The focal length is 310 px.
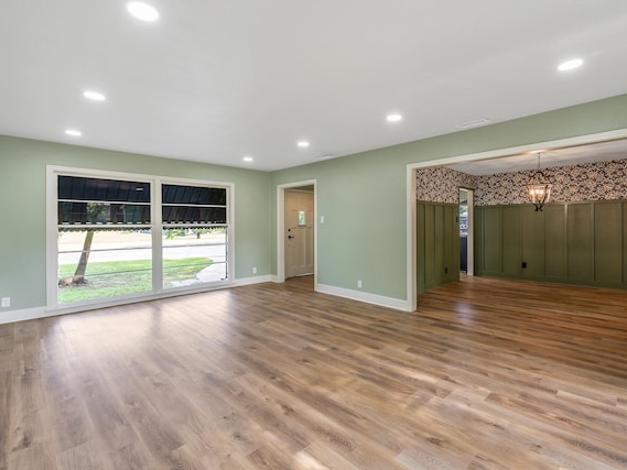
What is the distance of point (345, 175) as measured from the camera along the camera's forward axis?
5.66m

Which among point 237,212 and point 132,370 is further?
point 237,212

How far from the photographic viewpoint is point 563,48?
2170 mm

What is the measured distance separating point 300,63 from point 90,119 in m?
2.85

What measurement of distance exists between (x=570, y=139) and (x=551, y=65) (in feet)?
3.96

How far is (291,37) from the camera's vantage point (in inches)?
83.6

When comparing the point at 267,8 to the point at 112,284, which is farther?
the point at 112,284

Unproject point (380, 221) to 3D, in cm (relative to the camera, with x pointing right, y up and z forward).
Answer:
(112, 22, 509)

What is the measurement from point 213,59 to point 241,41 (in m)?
0.37

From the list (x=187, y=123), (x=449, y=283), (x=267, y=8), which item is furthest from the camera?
(x=449, y=283)

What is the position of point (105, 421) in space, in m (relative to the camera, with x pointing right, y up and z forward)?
(-1.40, -1.26, 2.19)

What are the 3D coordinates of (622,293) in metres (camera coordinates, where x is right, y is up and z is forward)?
(5.83, -1.10, 5.60)

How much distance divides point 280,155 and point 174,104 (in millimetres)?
2489

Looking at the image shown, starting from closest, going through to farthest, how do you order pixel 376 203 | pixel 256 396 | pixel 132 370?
pixel 256 396
pixel 132 370
pixel 376 203

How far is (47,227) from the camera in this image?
4828 mm

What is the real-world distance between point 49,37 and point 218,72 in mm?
1079

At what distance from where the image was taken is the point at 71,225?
5.09 meters

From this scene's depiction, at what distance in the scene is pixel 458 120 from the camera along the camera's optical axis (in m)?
3.68

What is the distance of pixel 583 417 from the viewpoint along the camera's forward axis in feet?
6.59

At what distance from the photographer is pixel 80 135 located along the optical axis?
452cm

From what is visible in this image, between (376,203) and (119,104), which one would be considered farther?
(376,203)

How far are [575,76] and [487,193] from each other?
566 centimetres

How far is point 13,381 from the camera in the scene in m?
2.80
